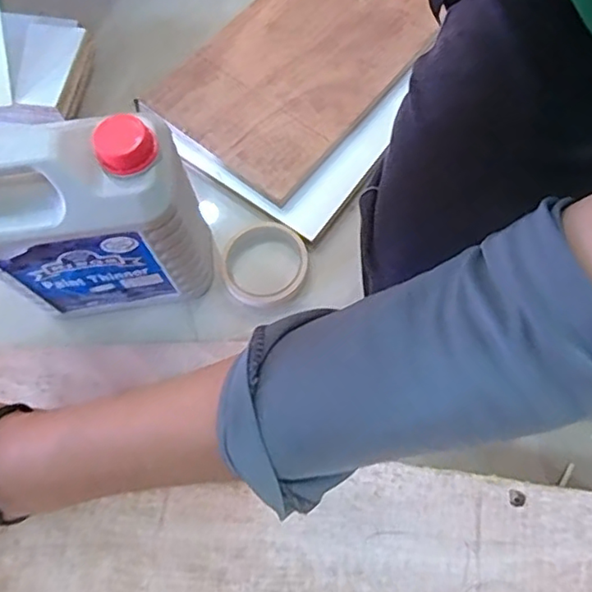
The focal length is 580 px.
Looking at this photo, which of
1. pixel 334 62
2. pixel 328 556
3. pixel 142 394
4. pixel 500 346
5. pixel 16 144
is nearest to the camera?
pixel 500 346

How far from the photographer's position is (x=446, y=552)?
0.31 m

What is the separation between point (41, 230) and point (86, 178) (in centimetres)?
5.6

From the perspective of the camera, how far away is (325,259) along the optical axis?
644 millimetres

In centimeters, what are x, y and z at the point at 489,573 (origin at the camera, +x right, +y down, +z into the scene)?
(10.0, 13.8, 30.9)

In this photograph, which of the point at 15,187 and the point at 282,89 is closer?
the point at 15,187

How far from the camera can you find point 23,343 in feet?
2.04

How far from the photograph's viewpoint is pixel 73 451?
0.27m

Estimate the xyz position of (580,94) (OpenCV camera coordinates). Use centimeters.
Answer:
(19.0, -13.4, 35.4)

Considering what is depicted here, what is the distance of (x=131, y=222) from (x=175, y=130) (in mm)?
254

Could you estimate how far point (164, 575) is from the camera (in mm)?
319

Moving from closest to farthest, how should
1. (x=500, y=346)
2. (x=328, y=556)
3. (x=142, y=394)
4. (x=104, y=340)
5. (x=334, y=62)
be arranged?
(x=500, y=346), (x=142, y=394), (x=328, y=556), (x=104, y=340), (x=334, y=62)

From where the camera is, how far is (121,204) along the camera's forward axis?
1.459 ft

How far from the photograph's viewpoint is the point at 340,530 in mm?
320

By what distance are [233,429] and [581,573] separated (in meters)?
0.21

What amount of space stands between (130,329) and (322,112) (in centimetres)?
32.2

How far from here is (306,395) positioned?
225mm

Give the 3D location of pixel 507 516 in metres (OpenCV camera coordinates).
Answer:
(0.113, 0.114, 0.318)

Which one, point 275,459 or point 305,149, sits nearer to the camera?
point 275,459

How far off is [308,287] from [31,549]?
0.36 metres

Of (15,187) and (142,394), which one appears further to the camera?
(15,187)

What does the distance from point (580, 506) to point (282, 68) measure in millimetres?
569

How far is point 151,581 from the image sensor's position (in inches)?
12.53
